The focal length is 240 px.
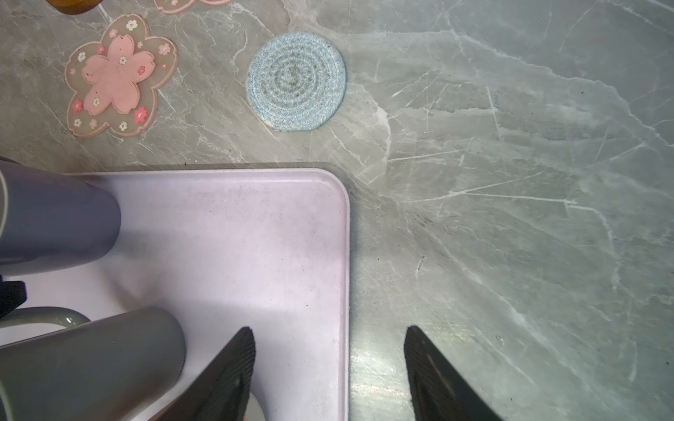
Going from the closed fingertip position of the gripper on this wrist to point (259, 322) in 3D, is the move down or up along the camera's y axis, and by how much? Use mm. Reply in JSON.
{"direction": "down", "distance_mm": 51}

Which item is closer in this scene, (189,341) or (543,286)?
(543,286)

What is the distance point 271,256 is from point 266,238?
1.7 centimetres

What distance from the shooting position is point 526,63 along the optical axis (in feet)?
0.720

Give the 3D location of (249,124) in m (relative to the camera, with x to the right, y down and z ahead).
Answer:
(-0.084, -0.079, 0.251)

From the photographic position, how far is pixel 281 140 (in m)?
0.243

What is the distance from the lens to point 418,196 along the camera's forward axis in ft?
0.705

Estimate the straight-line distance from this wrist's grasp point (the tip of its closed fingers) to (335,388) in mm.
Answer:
140

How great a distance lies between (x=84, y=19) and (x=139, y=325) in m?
0.381

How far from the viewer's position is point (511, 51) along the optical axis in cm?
22.3

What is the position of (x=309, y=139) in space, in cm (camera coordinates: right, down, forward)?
(-2.0, -6.1, 23.9)

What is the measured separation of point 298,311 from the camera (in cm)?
21.2

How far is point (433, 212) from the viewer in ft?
0.692

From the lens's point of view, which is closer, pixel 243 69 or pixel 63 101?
pixel 243 69

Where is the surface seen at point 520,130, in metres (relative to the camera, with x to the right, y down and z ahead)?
(0.171, -0.061, 0.211)

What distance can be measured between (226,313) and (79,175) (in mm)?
218

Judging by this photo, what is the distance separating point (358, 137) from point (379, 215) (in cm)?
7.4

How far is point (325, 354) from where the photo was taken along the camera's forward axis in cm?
20.3

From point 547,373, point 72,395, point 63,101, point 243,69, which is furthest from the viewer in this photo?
point 63,101

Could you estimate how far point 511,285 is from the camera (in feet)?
0.635

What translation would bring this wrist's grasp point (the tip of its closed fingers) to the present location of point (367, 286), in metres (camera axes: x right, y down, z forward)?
(0.035, 0.018, 0.115)

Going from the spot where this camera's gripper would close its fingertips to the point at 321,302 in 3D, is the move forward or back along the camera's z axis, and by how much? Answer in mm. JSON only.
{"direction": "forward", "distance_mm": 116}

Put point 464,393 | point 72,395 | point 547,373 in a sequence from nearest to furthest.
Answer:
1. point 464,393
2. point 72,395
3. point 547,373

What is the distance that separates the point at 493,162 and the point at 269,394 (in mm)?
274

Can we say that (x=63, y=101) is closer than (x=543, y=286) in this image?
No

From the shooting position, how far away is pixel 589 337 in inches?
7.11

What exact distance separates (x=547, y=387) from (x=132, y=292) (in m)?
0.371
